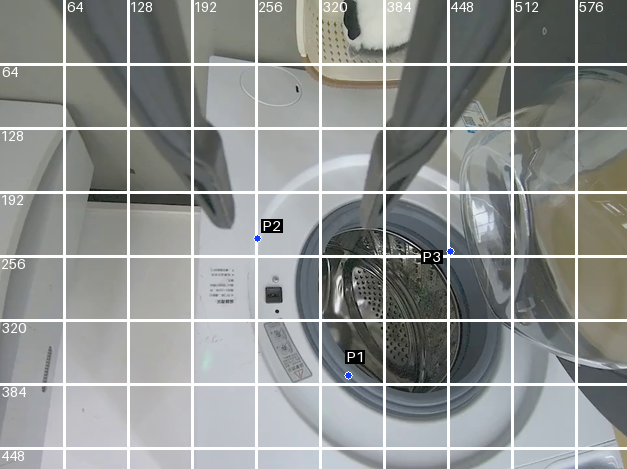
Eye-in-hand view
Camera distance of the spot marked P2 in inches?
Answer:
17.5
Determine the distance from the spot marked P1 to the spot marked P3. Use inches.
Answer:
11.9
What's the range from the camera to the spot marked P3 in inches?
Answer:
22.8
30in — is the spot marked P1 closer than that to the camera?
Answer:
yep
